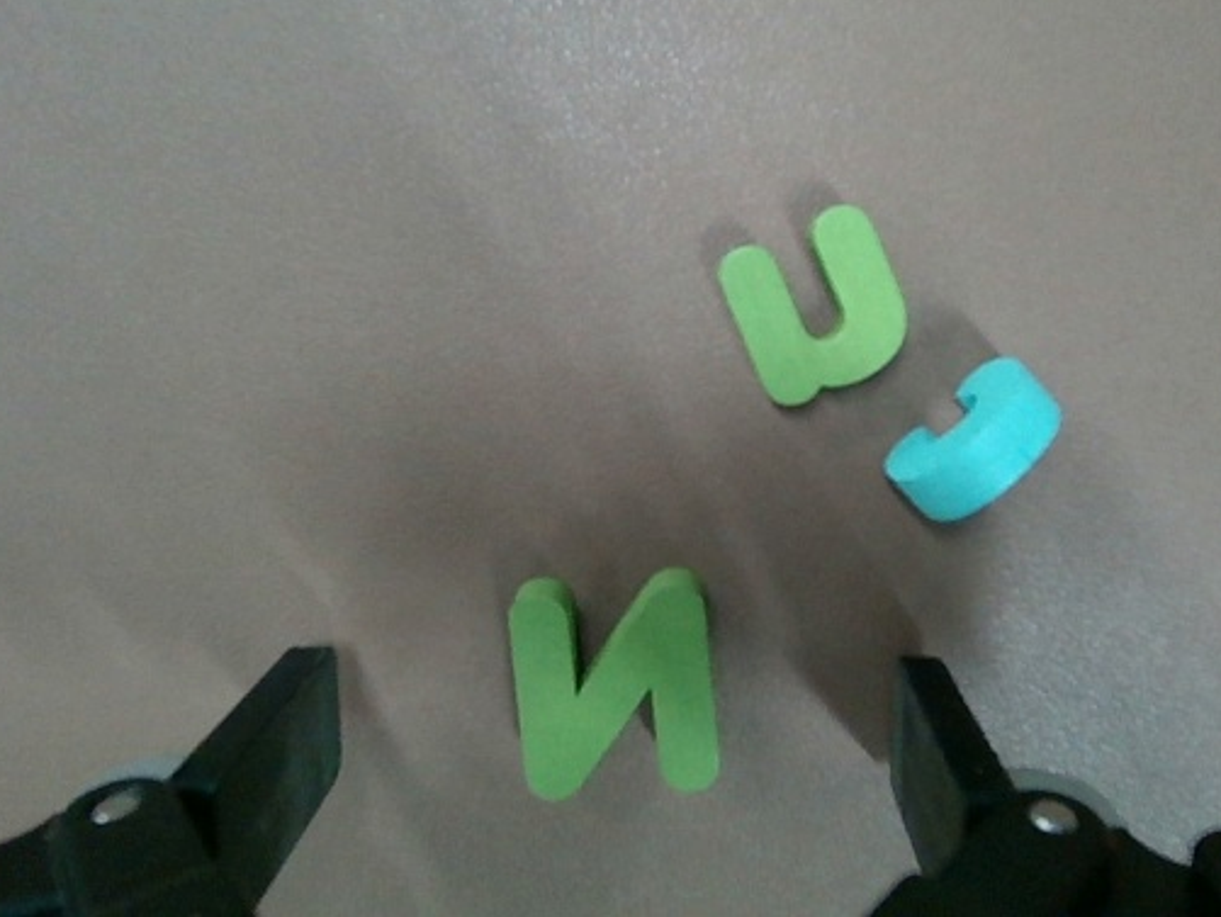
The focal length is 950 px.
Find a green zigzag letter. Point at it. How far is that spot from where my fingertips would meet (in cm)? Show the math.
Where the fingertips would meet: at (617, 700), depth ≈ 16.4 cm
Green zigzag letter: at (575, 716), depth ≈ 14.1 cm
Ahead = object depth - fingertip depth = 14.1 - 16.4 = -2.3 cm
Right of the fingertips ≈ -0.5 cm
Down from the fingertips ≈ -0.6 cm
Distance = sqrt(ahead^2 + right^2 + down^2) = sqrt((-2.3)^2 + (-0.5)^2 + (-0.6)^2) = 2.4 cm
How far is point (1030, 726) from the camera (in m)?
0.147
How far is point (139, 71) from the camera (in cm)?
14.1
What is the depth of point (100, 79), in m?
0.142
